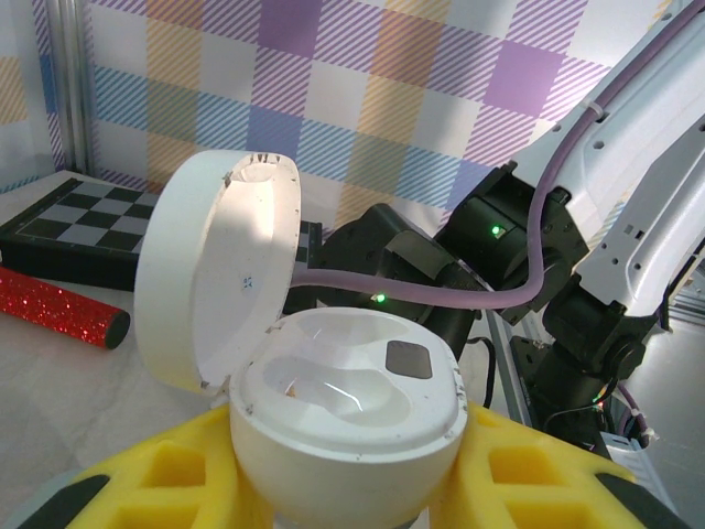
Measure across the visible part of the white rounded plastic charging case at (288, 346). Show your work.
Real size ≈ 7.3 cm
Edges: (162, 196), (423, 506)
Size in the image = √((423 - 162)² + (506 - 196)²) = 405 px
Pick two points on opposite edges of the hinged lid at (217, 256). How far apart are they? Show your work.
Real size ≈ 5.1 cm
Edges: (192, 390), (237, 151)
Size in the image = √((237 - 192)² + (390 - 151)²) = 243 px
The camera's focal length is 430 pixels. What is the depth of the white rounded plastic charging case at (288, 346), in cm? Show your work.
Depth = focal length × real size / size in the image = 430 × 7.3 / 405 = 7.8 cm
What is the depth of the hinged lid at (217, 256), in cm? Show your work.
Depth = focal length × real size / size in the image = 430 × 5.1 / 243 = 9.0 cm
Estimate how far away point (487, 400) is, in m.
0.458
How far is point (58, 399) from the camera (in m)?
0.352
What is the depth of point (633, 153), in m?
0.267
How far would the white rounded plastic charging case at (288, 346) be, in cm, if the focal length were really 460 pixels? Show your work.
Depth = focal length × real size / size in the image = 460 × 7.3 / 405 = 8.3 cm
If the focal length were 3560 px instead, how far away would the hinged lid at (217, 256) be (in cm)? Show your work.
Depth = focal length × real size / size in the image = 3560 × 5.1 / 243 = 74.7 cm
